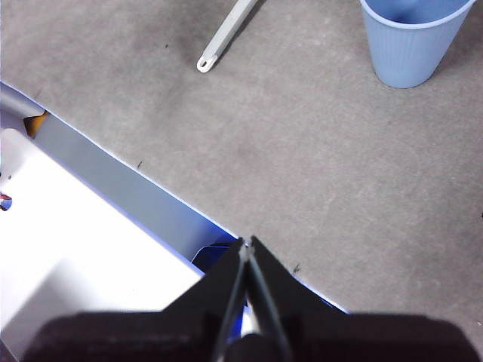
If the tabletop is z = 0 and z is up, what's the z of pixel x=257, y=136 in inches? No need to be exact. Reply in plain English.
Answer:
Relative to the tabletop, the height of pixel x=257, y=136 is 0 in.
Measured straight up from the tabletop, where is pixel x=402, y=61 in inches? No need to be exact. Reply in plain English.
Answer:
Relative to the tabletop, the height of pixel x=402, y=61 is 2 in.
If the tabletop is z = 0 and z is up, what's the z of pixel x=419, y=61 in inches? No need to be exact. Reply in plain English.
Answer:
Relative to the tabletop, the height of pixel x=419, y=61 is 2 in.
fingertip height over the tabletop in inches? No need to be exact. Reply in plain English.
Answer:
To bring its tips level with the tabletop, the hand must descend 8 in.
